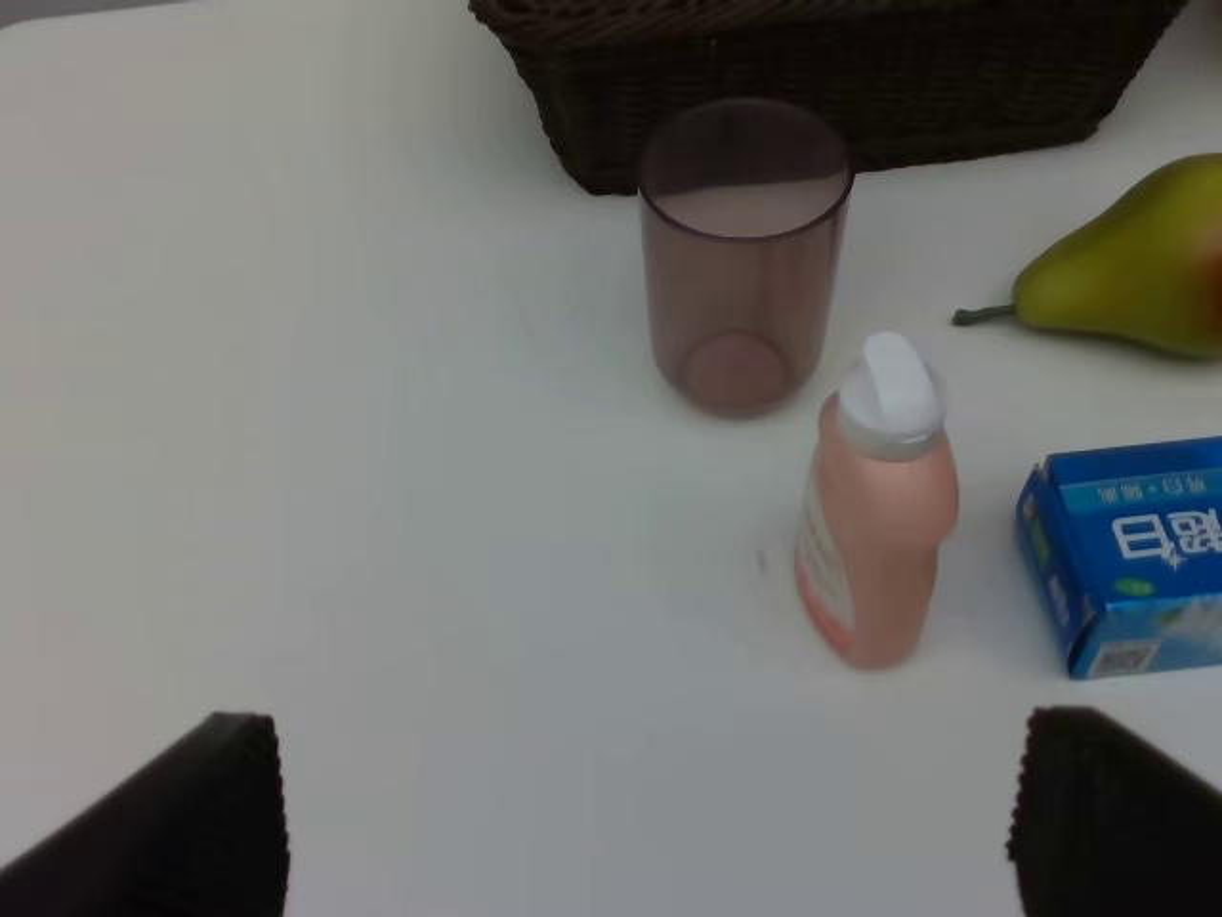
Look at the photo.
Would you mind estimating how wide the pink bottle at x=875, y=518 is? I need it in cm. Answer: 3.6 cm
